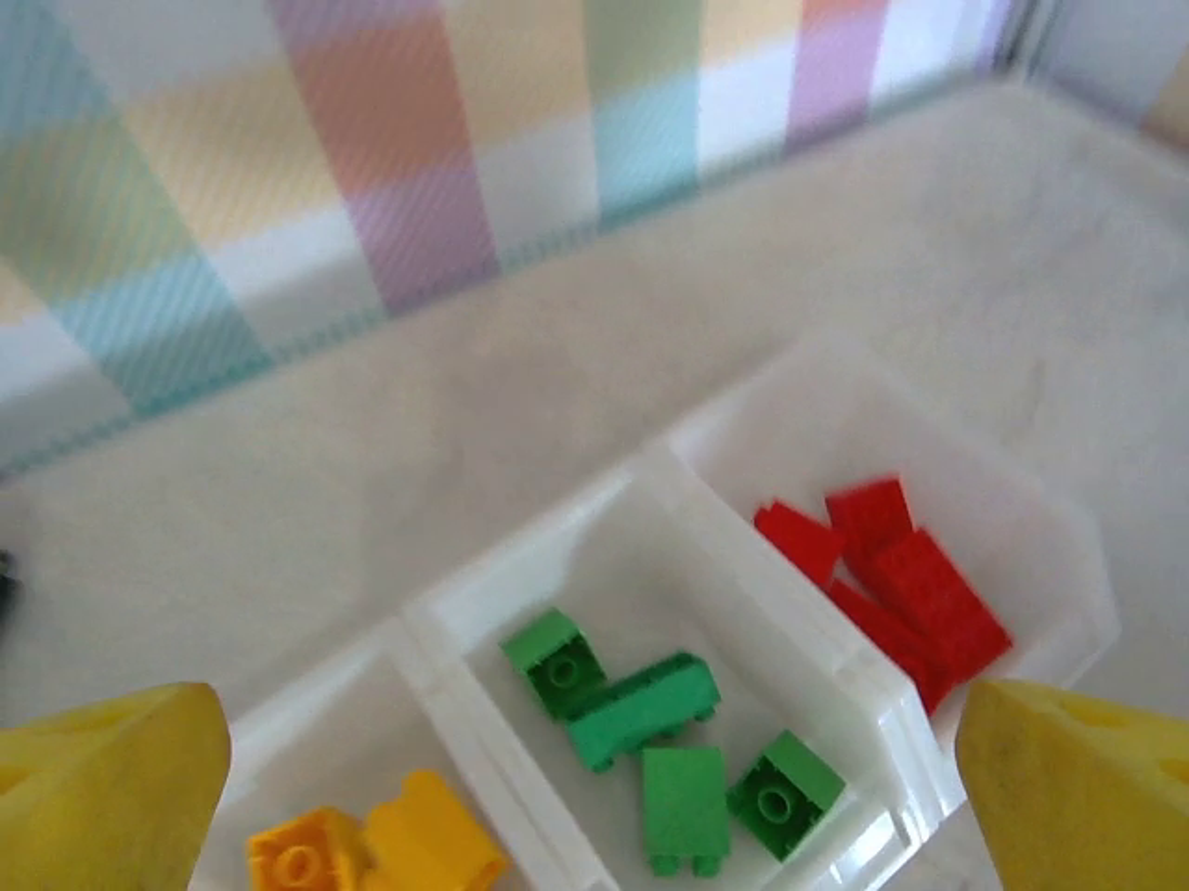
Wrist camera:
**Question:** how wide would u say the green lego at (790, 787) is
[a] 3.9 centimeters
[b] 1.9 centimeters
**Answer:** [a] 3.9 centimeters

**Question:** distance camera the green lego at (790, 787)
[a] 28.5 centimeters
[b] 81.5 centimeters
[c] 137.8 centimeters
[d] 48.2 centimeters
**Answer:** [a] 28.5 centimeters

